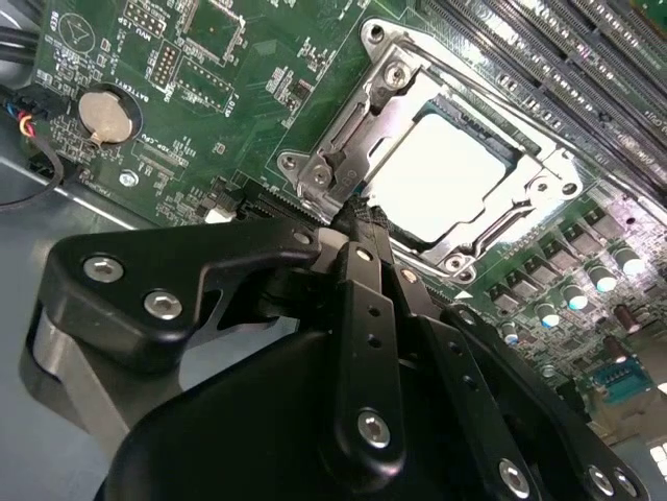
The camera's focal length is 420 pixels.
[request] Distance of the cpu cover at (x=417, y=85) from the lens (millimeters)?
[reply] 135 millimeters
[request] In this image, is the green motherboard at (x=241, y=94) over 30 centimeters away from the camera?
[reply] no
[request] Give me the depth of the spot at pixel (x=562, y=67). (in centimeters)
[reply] 13.2 centimeters
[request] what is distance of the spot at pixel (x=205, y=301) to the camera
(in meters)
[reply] 0.092 meters
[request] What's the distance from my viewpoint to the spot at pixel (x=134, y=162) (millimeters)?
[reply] 169 millimeters
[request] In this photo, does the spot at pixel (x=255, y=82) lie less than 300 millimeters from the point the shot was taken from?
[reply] yes
